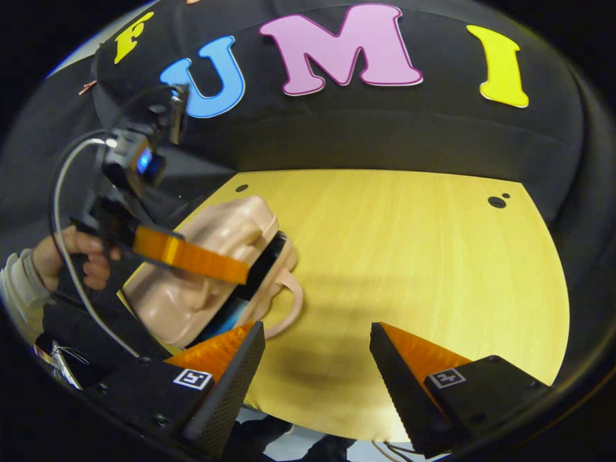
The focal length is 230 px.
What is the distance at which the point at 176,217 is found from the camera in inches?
33.21

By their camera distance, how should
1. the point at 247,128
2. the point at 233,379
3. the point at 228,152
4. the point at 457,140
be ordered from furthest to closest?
the point at 228,152 > the point at 247,128 > the point at 457,140 > the point at 233,379

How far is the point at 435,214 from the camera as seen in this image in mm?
485

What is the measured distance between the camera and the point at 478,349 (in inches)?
8.92

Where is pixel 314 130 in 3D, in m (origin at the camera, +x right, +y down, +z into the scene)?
(0.018, -0.343, 0.598)

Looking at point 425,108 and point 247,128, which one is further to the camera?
point 247,128

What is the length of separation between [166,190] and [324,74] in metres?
0.807

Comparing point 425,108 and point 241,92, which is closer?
point 425,108

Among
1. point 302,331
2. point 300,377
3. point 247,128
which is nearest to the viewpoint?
point 300,377

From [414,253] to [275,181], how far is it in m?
0.593

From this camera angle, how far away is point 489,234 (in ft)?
1.280

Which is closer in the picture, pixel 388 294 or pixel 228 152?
pixel 388 294

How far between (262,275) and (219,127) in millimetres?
613

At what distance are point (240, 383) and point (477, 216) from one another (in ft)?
1.978

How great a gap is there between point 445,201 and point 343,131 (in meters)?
0.367

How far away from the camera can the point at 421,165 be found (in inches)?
23.44

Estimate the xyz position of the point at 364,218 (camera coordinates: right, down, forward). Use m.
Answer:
(0.141, -0.034, 0.539)

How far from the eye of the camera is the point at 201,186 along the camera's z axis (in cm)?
89.6

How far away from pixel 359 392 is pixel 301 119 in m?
0.736

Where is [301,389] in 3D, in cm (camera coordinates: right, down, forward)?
(-1.2, 28.9, 26.6)

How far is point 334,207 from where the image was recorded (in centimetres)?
60.1

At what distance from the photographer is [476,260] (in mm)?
358

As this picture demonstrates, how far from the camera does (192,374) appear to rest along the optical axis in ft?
0.216
